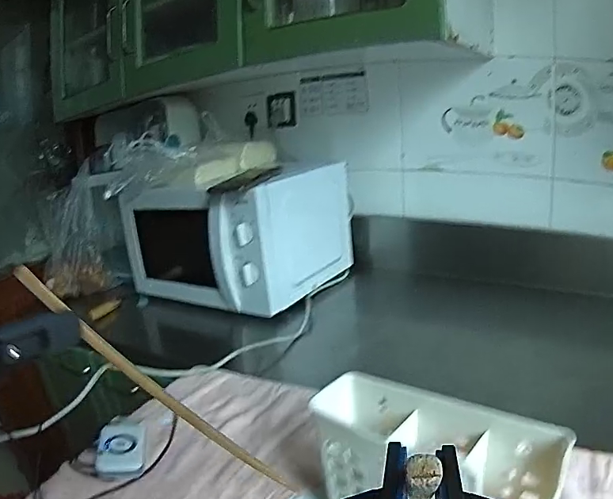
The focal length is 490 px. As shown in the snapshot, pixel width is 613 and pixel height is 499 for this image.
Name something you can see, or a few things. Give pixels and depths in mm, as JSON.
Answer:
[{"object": "white microwave", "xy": [241, 241], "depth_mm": 874}, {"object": "dark steel tabletop", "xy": [574, 336], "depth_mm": 708}]

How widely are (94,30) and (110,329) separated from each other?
75.4 centimetres

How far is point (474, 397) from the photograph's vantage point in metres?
0.589

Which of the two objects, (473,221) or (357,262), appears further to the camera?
(357,262)

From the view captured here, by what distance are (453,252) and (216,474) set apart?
2.375 ft

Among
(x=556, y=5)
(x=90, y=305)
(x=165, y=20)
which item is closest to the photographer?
(x=556, y=5)

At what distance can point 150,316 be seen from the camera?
1.016 m

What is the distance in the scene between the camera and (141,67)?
98.5cm

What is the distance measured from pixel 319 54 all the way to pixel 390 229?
1.568 ft

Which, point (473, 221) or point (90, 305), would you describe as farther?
point (90, 305)

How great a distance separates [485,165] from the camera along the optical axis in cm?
96.0

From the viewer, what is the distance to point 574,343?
688mm

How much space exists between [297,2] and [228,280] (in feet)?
1.767

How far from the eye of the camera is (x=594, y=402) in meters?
0.531

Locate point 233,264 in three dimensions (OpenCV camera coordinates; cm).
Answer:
(-13.6, 2.5, 90.1)

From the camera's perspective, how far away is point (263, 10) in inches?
30.86

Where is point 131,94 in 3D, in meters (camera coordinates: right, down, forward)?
(-0.405, -0.358, 1.024)

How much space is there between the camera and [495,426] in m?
0.318
